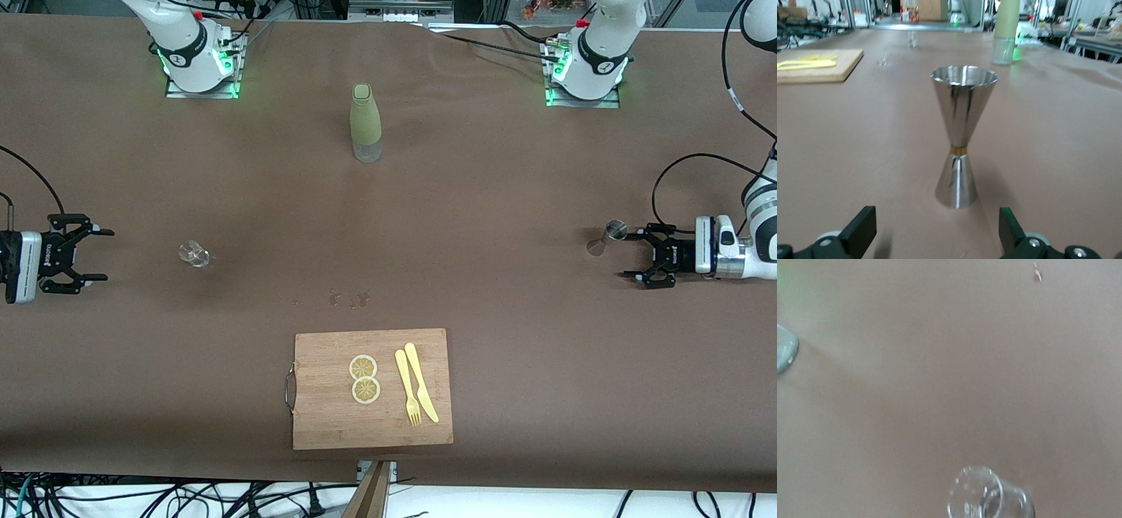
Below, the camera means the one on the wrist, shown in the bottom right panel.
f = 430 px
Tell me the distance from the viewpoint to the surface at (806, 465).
about 53.6cm
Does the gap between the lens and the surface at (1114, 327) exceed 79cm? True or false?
false
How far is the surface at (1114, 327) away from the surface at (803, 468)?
about 39.3cm
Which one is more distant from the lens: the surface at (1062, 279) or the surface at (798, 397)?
the surface at (798, 397)
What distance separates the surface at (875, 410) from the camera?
about 50.9cm
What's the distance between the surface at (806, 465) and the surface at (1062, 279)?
about 36.7cm
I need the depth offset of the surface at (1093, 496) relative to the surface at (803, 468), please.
about -22.3cm
